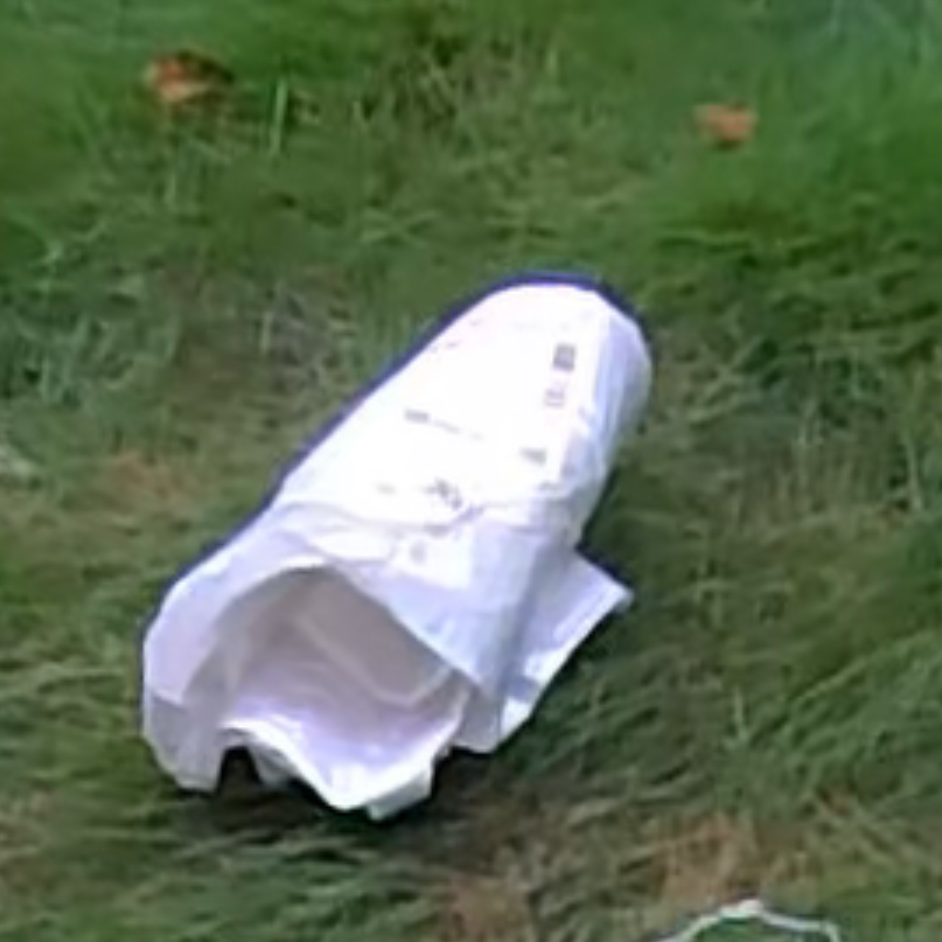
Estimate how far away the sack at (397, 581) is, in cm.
102.1
